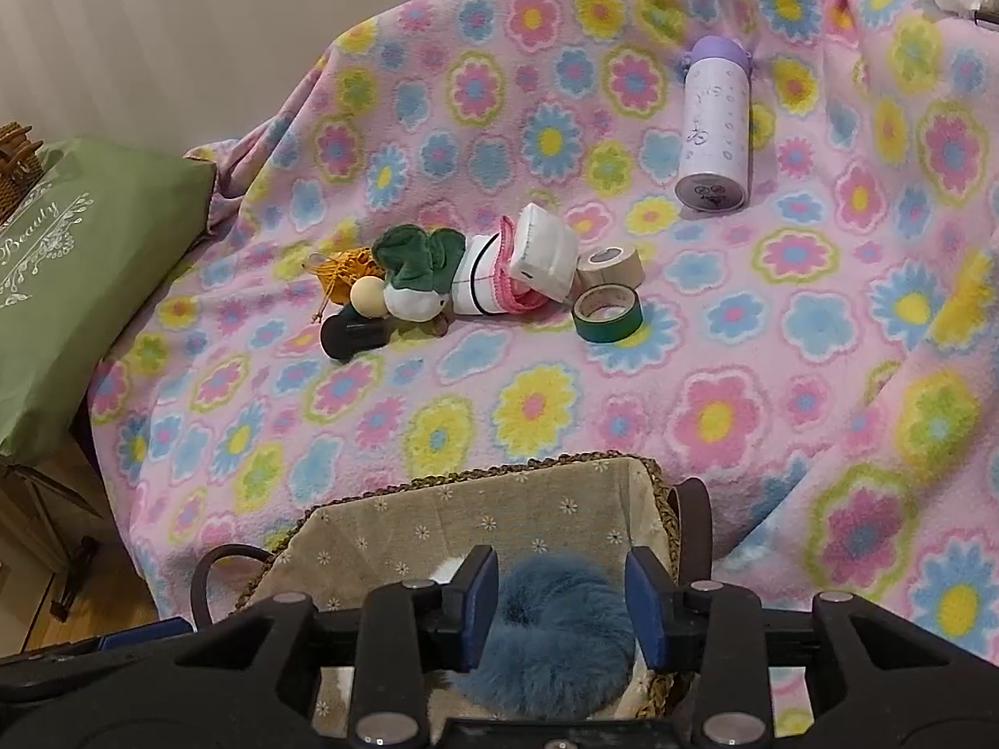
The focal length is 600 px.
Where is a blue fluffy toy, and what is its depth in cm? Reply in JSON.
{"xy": [559, 641], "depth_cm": 28.3}
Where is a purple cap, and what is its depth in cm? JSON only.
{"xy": [709, 47], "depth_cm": 48.6}
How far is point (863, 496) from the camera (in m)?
0.273
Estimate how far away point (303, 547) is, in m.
0.343
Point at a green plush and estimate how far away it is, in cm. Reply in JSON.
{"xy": [419, 258], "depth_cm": 43.9}
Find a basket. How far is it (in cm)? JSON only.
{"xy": [599, 505], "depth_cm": 33.1}
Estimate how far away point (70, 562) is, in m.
1.279
